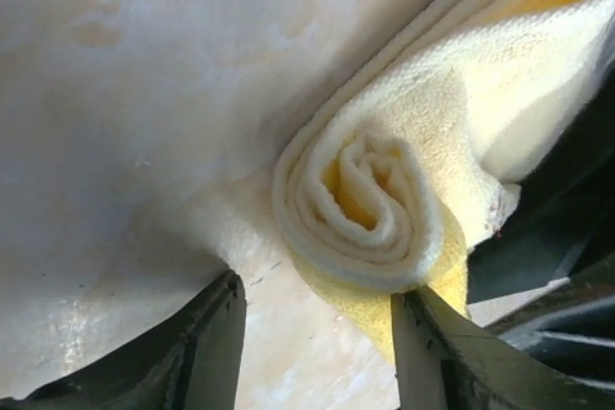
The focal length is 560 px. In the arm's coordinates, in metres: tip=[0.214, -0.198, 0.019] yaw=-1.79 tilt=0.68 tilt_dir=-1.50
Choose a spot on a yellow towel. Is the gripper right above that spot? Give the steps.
Yellow towel: at (391, 199)
Spot straight below the gripper: (314, 283)
Offset right in the image ≈ 0.015 m
Offset up in the image ≈ 0.028 m
Image right, in the arm's axes = (cos(yaw), sin(yaw)) = (cos(-1.79), sin(-1.79)) = (-0.217, -0.976)
Image up, in the arm's axes = (-sin(yaw), cos(yaw)) = (0.976, -0.217)
Move = offset right * image right + offset up * image up = 0.015 * (-0.217, -0.976) + 0.028 * (0.976, -0.217) = (0.024, -0.021) m
Target = tip + move = (0.214, -0.198) + (0.024, -0.021) = (0.238, -0.219) m
Distance to move = sqrt(0.024^2 + (-0.021)^2) = 0.032 m
Lined up (within 0.02 m)? 0.032 >= 0.02, so no
